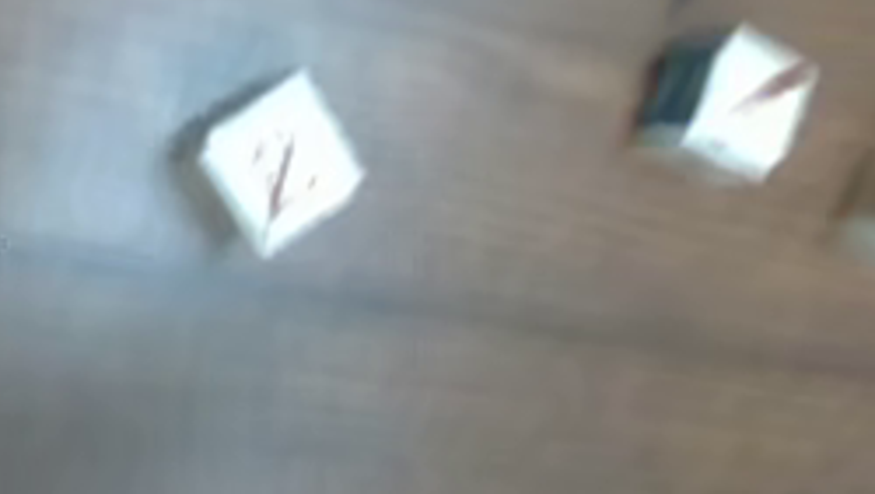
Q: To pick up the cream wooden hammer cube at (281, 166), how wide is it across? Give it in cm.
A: 3.3cm
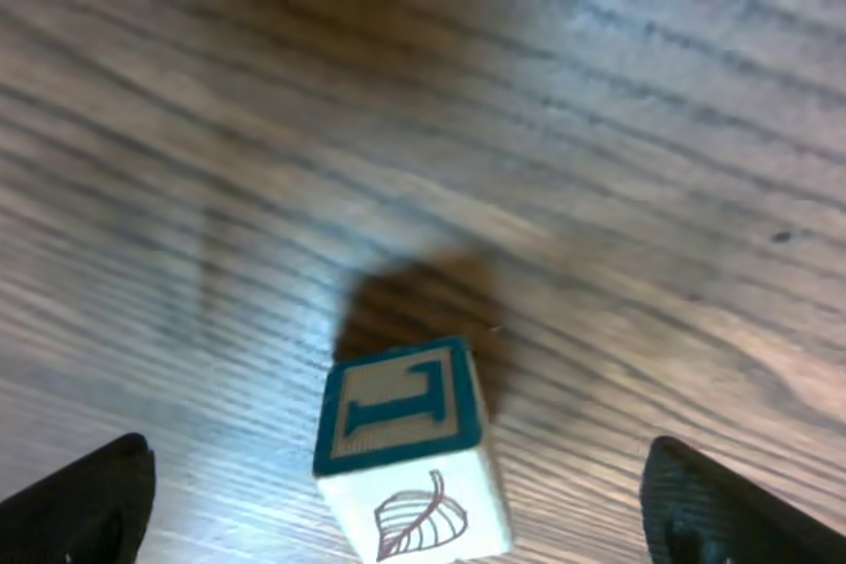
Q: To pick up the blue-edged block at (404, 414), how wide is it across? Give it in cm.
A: 3.0cm
